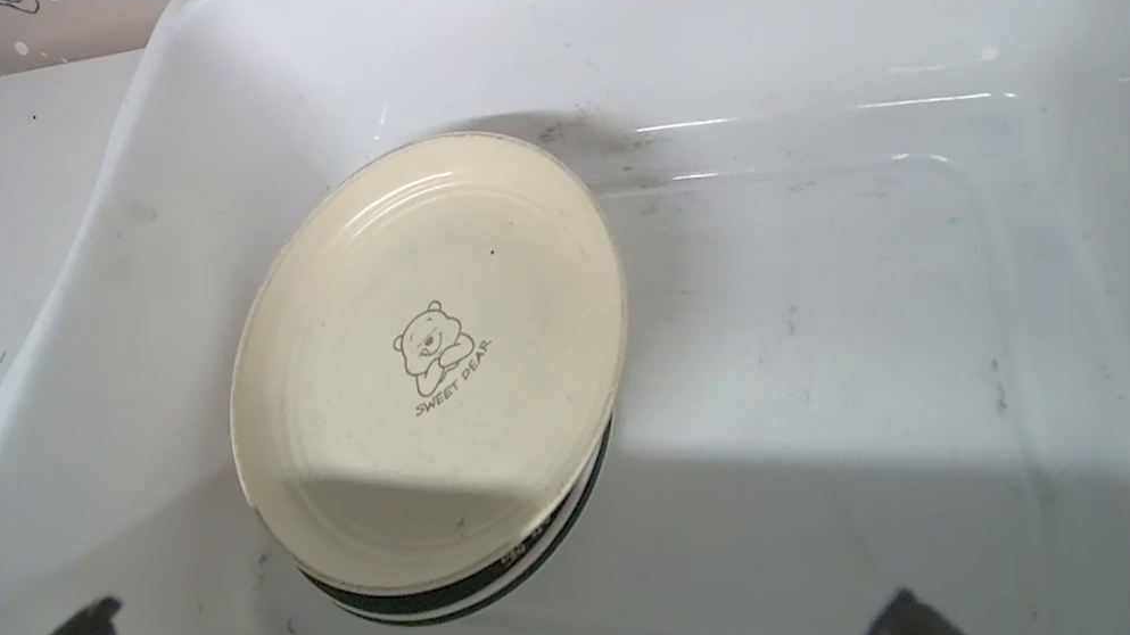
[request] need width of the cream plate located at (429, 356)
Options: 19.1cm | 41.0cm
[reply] 19.1cm
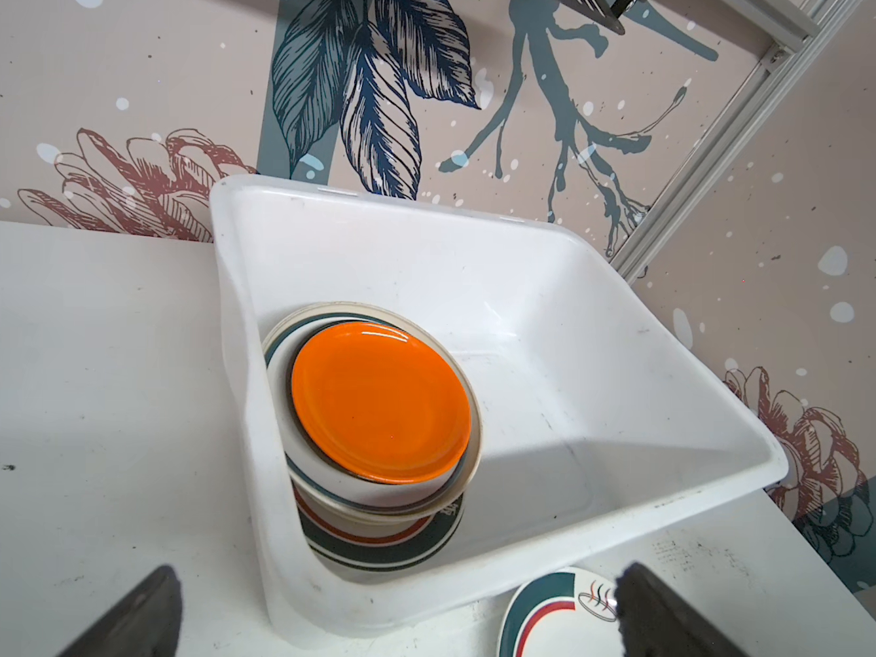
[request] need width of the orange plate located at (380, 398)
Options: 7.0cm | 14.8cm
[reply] 14.8cm
